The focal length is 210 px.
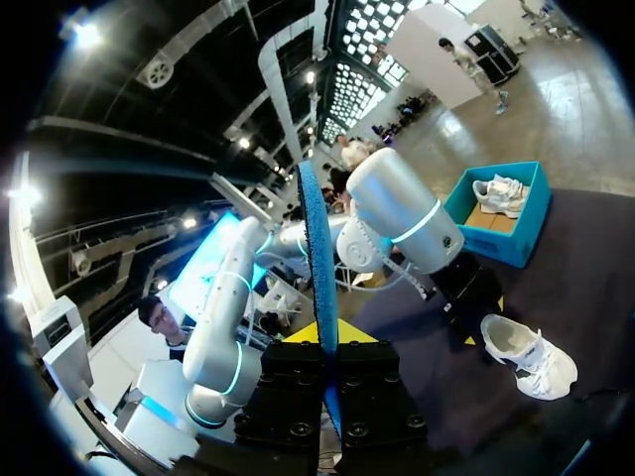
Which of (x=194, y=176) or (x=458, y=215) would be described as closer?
(x=458, y=215)

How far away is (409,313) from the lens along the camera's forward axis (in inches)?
27.91

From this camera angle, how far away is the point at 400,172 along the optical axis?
260 mm

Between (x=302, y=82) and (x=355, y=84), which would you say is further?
(x=355, y=84)

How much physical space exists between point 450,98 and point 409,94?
1.936 meters

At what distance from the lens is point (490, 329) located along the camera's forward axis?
33.0 centimetres

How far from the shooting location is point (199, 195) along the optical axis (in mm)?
6285

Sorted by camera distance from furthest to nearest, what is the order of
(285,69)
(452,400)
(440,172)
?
(285,69), (440,172), (452,400)

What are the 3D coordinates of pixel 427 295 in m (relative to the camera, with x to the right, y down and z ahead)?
(0.153, 0.082, 0.304)

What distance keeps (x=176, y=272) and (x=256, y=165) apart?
5.073 meters

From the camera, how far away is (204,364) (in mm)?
288

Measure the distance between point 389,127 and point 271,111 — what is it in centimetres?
430.3

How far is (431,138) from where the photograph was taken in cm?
433.4

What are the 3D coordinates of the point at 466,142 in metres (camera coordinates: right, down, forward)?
(2.328, -1.749, 2.731)

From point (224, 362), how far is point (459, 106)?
652.0cm

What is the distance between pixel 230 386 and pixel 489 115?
460.0 centimetres

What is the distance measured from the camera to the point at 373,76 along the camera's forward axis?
5569mm

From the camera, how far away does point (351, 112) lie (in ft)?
22.613

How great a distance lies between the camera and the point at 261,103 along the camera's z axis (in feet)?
17.505

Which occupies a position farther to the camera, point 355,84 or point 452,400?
point 355,84

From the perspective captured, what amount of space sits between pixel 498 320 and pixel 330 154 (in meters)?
8.475

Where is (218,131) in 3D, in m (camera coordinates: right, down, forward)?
(-3.459, -3.455, 5.058)

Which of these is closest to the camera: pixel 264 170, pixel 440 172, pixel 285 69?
pixel 440 172
